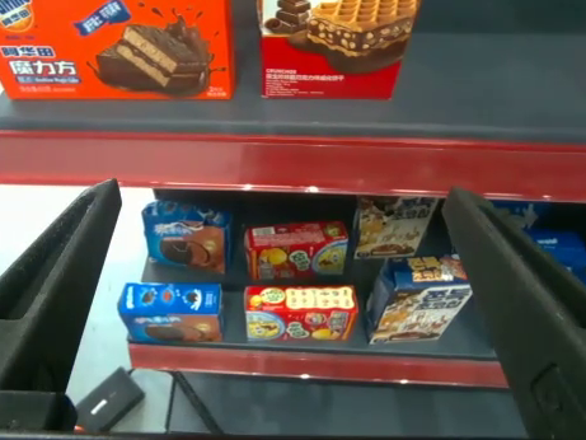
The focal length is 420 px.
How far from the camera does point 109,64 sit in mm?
273

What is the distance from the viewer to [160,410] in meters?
0.874

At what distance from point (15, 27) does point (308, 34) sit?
0.188 meters

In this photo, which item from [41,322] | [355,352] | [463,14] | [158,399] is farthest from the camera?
[158,399]

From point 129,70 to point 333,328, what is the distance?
0.420 m

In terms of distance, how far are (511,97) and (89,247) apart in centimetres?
32.5

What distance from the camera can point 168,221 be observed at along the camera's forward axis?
0.572 metres

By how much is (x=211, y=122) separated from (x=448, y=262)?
0.360 m

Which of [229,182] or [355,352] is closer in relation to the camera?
[229,182]

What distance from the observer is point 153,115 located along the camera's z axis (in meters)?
0.286

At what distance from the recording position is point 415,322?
0.562 m

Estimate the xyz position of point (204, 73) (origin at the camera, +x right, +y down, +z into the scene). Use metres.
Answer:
(-0.061, -0.100, 0.282)

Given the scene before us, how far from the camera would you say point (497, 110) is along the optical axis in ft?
1.038

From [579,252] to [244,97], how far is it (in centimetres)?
51.0

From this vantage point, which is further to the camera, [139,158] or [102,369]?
[102,369]

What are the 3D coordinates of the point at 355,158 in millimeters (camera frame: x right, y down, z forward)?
(41, -42, 293)

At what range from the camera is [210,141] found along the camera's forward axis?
0.921 ft

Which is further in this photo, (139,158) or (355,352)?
(355,352)

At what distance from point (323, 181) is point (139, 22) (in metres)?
0.156

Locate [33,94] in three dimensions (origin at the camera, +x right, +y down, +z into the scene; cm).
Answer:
(-19.0, -9.2, 28.9)

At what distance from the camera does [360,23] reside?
268mm

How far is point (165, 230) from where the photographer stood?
0.581 m

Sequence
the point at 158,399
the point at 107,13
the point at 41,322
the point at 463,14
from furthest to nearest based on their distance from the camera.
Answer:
the point at 158,399, the point at 463,14, the point at 107,13, the point at 41,322
